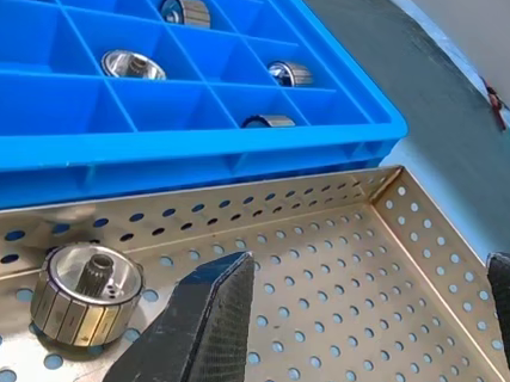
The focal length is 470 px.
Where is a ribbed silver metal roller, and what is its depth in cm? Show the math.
Pixel: (90, 287)
Edges: (39, 275), (130, 314)
Span in the image = sqrt((130 - 39)^2 + (314 - 275)^2) = 99 px
Real span: about 3.3 cm
Distance = focal length * real span / span in the image = 470 * 3.3 / 99 = 15.7 cm
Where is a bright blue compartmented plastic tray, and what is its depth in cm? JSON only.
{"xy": [53, 115], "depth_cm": 20.5}
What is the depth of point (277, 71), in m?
0.331
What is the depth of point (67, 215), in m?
0.169
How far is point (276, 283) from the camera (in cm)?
24.9
